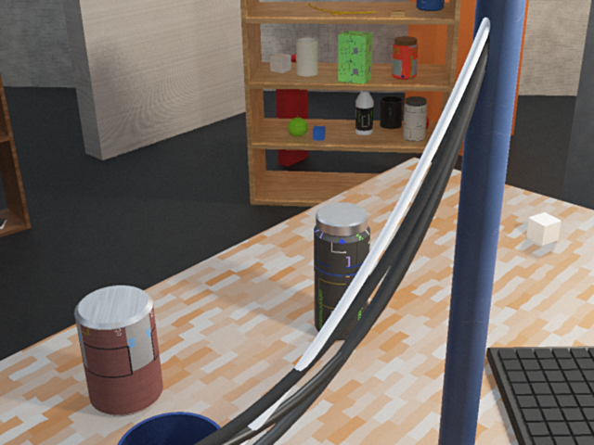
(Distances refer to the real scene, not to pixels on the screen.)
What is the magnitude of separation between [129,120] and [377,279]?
9.233ft

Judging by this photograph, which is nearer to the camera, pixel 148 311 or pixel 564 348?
pixel 148 311

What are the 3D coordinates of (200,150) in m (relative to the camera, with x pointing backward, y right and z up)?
(-3.158, -0.397, 0.297)

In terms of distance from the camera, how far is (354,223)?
79.2 centimetres

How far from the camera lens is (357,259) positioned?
0.809 meters

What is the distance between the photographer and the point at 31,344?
196.2 centimetres

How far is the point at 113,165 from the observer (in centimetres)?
303.1

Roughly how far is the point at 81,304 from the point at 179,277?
0.859 ft

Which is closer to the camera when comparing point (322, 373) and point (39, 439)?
point (322, 373)

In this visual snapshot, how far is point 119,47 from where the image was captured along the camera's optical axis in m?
2.971

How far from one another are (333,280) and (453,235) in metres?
0.321

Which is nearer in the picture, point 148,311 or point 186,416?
point 186,416

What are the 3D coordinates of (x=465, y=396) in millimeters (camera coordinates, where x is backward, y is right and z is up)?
(-548, 121, -125)

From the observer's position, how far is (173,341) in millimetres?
862

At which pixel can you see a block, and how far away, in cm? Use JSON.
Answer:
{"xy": [543, 228], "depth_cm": 103.7}

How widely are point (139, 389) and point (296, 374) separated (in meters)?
0.381

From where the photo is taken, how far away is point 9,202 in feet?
8.617

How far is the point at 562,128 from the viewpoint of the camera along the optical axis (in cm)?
331.6

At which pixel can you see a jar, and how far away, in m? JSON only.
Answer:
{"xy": [338, 257], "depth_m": 0.804}
